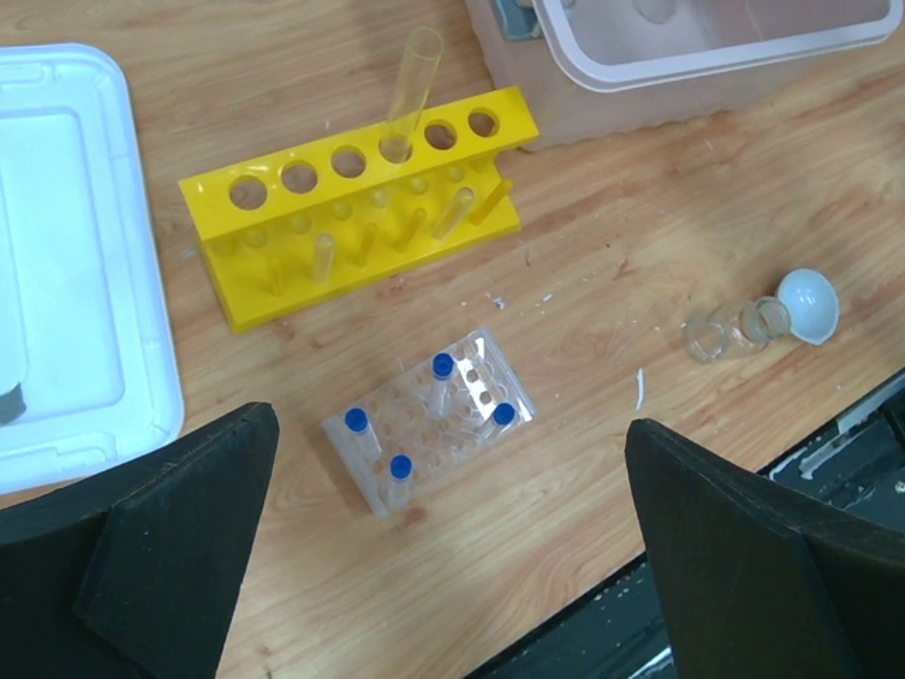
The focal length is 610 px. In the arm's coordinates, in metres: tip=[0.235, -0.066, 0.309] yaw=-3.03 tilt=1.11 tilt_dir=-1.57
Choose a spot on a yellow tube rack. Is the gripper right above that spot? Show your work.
Yellow tube rack: at (400, 215)
Spot straight below the gripper: (360, 459)
Error right in the image: about 0.020 m
Error up in the image: about 0.180 m
Image right, in the arm's axes = (cos(yaw), sin(yaw)) = (cos(-3.03), sin(-3.03)) = (-0.994, -0.111)
Image up, in the arm's axes = (-sin(yaw), cos(yaw)) = (0.111, -0.994)
Move = error right * image right + error up * image up = 0.020 * (-0.994, -0.111) + 0.180 * (0.111, -0.994) = (0.000, -0.181) m
New position = tip + move = (0.235, -0.066) + (0.000, -0.181) = (0.235, -0.247) m
Length of the move = sqrt(0.000^2 + (-0.181)^2) = 0.181 m
Lined up (within 0.02 m)? 0.181 >= 0.02, so no
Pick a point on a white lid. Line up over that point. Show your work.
White lid: at (4, 318)
Spot straight below the gripper: (360, 459)
Error right in the image: about -0.233 m
Error up in the image: about 0.081 m
Image right, in the arm's axes = (cos(yaw), sin(yaw)) = (cos(-3.03), sin(-3.03)) = (-0.994, -0.111)
Image up, in the arm's axes = (-sin(yaw), cos(yaw)) = (0.111, -0.994)
Move = error right * image right + error up * image up = -0.233 * (-0.994, -0.111) + 0.081 * (0.111, -0.994) = (0.241, -0.055) m
New position = tip + move = (0.235, -0.066) + (0.241, -0.055) = (0.476, -0.121) m
Length of the move = sqrt(0.241^2 + (-0.055)^2) = 0.247 m
Lined up already (within 0.02 m)? 0.247 >= 0.02, so no
